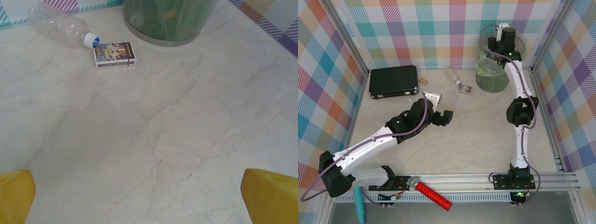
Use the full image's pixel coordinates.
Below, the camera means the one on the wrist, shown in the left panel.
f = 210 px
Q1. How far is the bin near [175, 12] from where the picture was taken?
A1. 425 mm

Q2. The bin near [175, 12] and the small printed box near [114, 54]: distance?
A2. 152 mm

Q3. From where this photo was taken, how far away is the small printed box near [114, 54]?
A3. 448 mm

